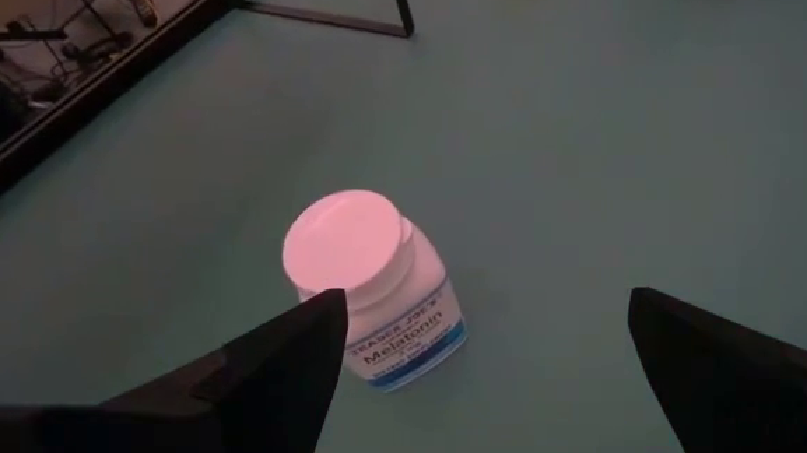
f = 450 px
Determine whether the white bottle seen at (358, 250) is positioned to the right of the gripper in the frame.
No
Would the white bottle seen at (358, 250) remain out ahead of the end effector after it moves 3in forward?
No
